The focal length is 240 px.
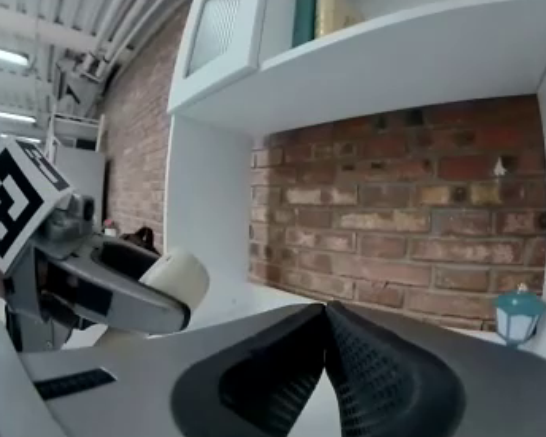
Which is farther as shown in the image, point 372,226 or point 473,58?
point 372,226

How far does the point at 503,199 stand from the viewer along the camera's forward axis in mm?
341

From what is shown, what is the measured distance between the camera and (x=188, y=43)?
49.7cm

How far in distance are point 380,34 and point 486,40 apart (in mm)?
136

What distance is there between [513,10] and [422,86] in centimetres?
20.1

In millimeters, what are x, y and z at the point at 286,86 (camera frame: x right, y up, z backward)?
(17, 225, -374)

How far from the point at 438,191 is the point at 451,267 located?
169 mm

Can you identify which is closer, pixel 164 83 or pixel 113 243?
pixel 113 243

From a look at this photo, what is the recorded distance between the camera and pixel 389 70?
0.28 m

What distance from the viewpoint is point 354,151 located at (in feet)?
1.85

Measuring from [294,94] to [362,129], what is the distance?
237 millimetres

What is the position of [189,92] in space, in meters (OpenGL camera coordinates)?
(-0.182, 0.253, -0.457)

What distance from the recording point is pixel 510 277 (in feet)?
1.11

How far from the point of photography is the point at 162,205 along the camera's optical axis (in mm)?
1380

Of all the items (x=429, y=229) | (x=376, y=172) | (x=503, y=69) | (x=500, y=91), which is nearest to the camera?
(x=503, y=69)

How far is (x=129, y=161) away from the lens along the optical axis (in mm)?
1875

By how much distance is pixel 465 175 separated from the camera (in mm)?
391

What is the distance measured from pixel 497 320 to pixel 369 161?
0.43 metres

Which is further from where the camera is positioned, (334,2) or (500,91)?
(334,2)

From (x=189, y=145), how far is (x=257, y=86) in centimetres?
26.8

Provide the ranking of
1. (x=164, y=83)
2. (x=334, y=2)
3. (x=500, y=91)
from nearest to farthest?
(x=500, y=91)
(x=334, y=2)
(x=164, y=83)

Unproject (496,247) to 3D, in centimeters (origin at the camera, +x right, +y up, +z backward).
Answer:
(44.0, -7.5, -35.8)

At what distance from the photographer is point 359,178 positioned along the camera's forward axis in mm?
560
